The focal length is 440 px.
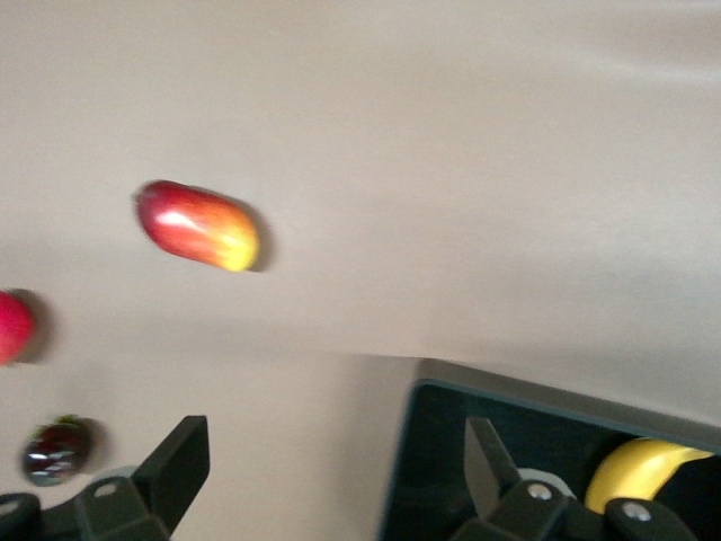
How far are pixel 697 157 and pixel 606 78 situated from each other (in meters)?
0.10

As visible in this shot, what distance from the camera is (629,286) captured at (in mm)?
390

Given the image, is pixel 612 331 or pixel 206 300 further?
pixel 206 300

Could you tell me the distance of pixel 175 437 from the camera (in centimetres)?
13.2

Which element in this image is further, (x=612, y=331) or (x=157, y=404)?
(x=157, y=404)

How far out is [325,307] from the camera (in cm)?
42.5

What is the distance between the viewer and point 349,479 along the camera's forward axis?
43.4 centimetres

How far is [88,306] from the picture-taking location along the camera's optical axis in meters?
0.45

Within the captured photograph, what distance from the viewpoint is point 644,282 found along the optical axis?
388 mm

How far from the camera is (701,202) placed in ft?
1.24

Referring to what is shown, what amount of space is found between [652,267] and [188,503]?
16.08 inches

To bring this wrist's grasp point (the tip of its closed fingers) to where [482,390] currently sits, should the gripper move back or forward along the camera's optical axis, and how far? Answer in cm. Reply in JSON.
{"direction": "forward", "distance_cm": 15.1}

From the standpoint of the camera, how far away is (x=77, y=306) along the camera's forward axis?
0.46 meters

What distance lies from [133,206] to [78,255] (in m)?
0.08

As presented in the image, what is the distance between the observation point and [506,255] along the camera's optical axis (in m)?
0.40

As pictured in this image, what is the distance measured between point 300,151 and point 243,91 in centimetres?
8.1

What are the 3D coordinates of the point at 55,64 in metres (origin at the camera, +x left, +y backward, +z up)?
(0.313, -0.440, 0.214)

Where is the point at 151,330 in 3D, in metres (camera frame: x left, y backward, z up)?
(0.219, -0.448, -0.057)

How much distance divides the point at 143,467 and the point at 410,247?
32.1 centimetres

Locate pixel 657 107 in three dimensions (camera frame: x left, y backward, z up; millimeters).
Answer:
(-255, -376, 146)

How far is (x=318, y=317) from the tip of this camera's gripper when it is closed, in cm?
26.5

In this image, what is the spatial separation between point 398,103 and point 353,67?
0.179 feet

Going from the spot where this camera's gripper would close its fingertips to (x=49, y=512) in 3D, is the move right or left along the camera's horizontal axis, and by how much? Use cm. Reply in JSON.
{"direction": "left", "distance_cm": 6.5}

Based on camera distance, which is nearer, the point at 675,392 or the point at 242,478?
the point at 675,392

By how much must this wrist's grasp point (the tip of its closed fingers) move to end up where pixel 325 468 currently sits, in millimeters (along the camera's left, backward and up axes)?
(29, -272, -131)
